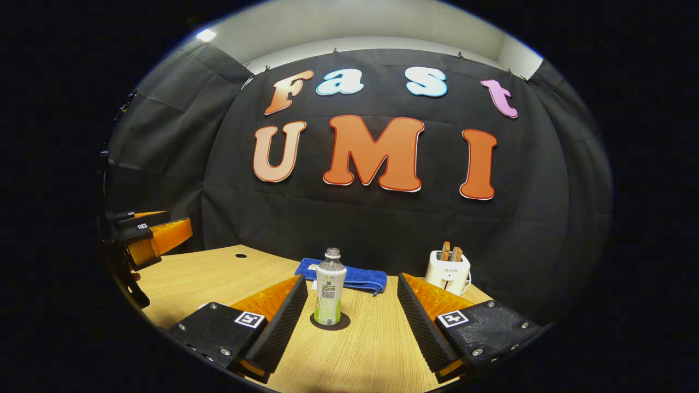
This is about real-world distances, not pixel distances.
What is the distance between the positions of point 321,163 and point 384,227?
38.1 cm

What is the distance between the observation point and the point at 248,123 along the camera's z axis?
0.819m

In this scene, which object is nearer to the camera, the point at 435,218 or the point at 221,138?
the point at 435,218

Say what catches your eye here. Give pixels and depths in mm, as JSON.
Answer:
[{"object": "white toaster", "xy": [448, 276], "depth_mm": 382}, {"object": "blue towel", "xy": [364, 278], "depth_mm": 544}]

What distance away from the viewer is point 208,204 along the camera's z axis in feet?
2.594

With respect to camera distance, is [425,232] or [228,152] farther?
[228,152]

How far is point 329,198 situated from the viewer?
2.231 ft

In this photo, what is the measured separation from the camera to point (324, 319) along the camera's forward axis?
12.00 inches

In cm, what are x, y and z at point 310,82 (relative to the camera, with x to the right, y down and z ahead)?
(-23.2, -76.9, 76.3)

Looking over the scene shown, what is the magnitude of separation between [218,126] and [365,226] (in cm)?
120.1

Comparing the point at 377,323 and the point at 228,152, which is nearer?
the point at 377,323

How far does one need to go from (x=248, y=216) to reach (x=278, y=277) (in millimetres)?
408

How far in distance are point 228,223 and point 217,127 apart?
0.755 metres

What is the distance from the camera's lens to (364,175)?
2.102 feet

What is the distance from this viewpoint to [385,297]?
0.477 m

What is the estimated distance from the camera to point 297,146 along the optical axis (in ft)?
2.376

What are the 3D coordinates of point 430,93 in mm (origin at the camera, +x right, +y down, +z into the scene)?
(368, -571, 604)

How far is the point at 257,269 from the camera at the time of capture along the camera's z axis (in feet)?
1.845
